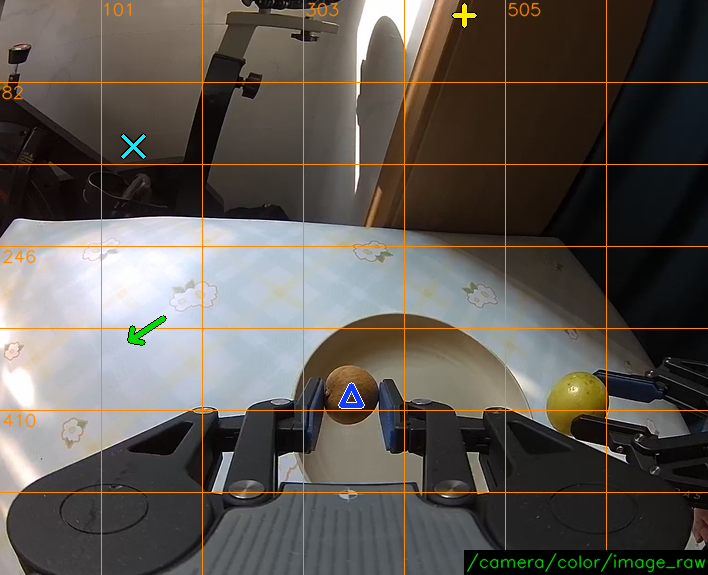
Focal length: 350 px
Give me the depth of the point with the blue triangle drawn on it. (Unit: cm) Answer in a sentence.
The image puts the point with the blue triangle drawn on it at a depth of 14 cm.
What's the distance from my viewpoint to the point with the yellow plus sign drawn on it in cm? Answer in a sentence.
From where the picture was taken, the point with the yellow plus sign drawn on it is about 28 cm away.
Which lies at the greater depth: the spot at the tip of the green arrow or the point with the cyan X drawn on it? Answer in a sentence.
As for the spot at the tip of the green arrow and the point with the cyan X drawn on it, the farther away is the point with the cyan X drawn on it.
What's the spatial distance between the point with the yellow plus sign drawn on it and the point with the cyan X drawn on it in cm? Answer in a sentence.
The direct distance between the point with the yellow plus sign drawn on it and the point with the cyan X drawn on it works out to 90 cm.
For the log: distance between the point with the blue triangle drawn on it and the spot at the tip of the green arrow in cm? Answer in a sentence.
The spot at the tip of the green arrow lies at a distance from the point with the blue triangle drawn on it of about 21 cm.
